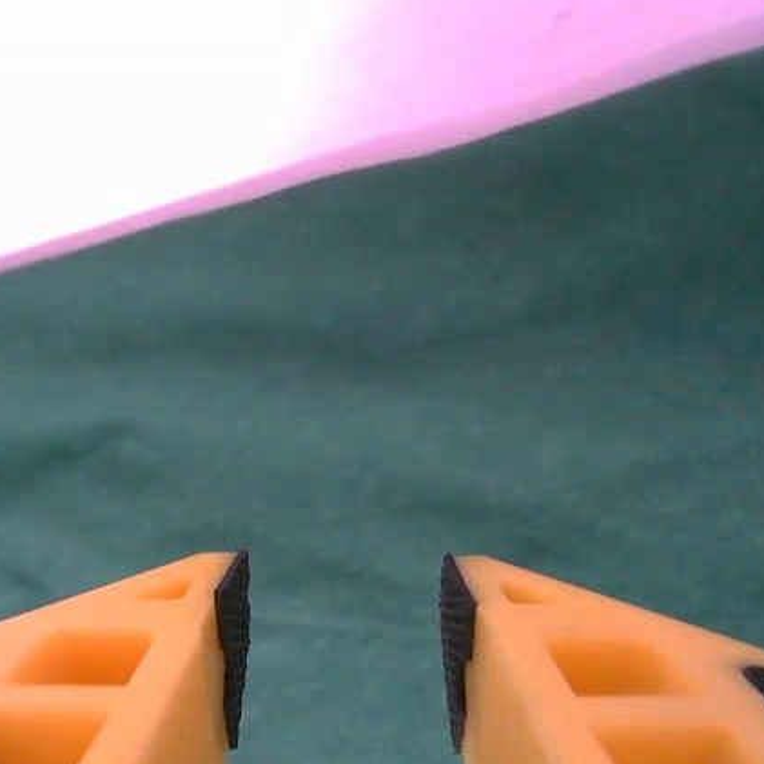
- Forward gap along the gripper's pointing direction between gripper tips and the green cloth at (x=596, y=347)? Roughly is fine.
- 51 mm.
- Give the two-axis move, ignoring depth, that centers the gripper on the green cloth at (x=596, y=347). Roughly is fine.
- 47 mm right; 9 mm up.
